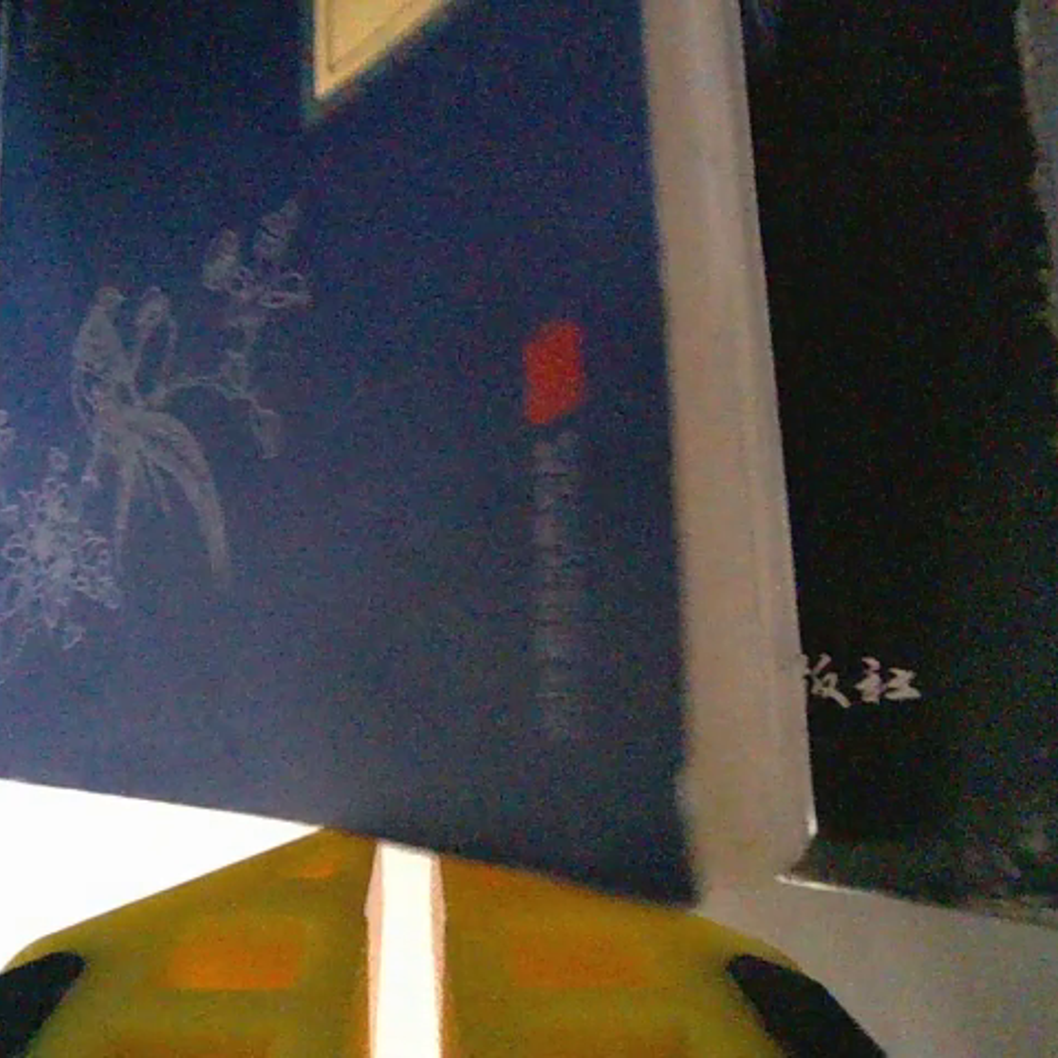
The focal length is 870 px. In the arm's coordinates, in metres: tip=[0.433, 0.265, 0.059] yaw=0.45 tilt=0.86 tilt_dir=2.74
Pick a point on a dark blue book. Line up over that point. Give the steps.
Dark blue book: pixel (338, 441)
Spot straight below the gripper: (408, 871)
Offset right in the image ≈ -0.006 m
Offset up in the image ≈ 0.048 m
Image right, in the arm's axes = (cos(yaw), sin(yaw)) = (cos(0.45), sin(0.45)) = (0.900, 0.435)
Image up, in the arm's axes = (-sin(yaw), cos(yaw)) = (-0.435, 0.900)
Move = offset right × image right + offset up × image up = -0.006 × (0.900, 0.435) + 0.048 × (-0.435, 0.900) = (-0.026, 0.041) m
New position = tip + move = (0.433, 0.265) + (-0.026, 0.041) = (0.407, 0.306) m
Distance to move = √((-0.026)² + 0.041²) = 0.049 m
Lined up before moving (within 0.02 m)? 0.049 ≥ 0.02, so no
